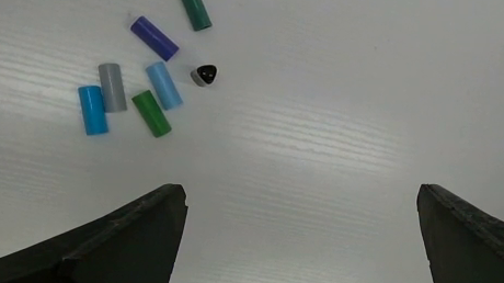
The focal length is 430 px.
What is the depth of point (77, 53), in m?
0.261
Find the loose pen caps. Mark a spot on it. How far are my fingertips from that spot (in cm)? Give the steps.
Where the fingertips would meet: pixel (300, 192), depth: about 14.9 cm
Loose pen caps: pixel (163, 86), depth: about 27.5 cm
Forward = object depth - fingertip depth = 27.5 - 14.9 = 12.6 cm
Right of the fingertips: about -9.3 cm
Down from the fingertips: about -5.4 cm
Distance = sqrt(forward^2 + right^2 + down^2) = sqrt(12.6^2 + (-9.3)^2 + (-5.4)^2) = 16.6 cm
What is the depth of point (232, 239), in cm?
30.8
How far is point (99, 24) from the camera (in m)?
0.265
